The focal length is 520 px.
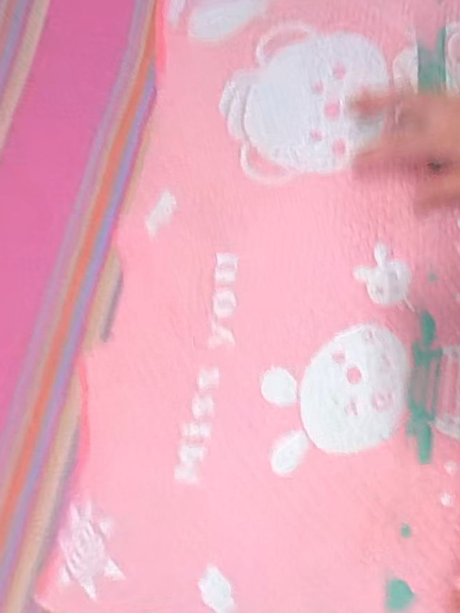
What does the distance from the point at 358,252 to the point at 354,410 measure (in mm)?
143

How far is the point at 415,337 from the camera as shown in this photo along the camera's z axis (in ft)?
1.431

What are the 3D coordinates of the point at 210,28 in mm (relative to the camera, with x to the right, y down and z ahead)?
(-13, -313, 611)

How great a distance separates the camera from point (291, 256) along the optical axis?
48.3cm

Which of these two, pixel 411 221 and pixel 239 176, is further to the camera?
pixel 239 176

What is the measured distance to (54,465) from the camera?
0.621 metres

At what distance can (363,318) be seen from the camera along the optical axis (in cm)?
44.2

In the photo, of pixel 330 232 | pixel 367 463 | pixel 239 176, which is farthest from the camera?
pixel 239 176

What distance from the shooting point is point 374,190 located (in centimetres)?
46.7

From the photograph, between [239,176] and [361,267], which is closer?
[361,267]

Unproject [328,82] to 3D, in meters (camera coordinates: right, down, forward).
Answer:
(0.107, -0.231, 0.529)

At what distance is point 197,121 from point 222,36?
4.32 inches

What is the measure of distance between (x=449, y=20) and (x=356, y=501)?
503mm

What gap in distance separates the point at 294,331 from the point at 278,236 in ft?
0.312

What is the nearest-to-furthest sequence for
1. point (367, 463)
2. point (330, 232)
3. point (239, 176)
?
1. point (367, 463)
2. point (330, 232)
3. point (239, 176)

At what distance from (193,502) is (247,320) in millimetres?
170

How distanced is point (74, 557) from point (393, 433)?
0.327m

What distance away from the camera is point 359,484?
16.94 inches

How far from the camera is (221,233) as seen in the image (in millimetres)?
514

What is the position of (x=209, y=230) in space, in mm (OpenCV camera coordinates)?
(-13, -73, 521)

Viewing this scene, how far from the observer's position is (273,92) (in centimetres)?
54.6

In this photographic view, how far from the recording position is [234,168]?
53.7 centimetres

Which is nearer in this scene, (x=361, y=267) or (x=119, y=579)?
(x=361, y=267)
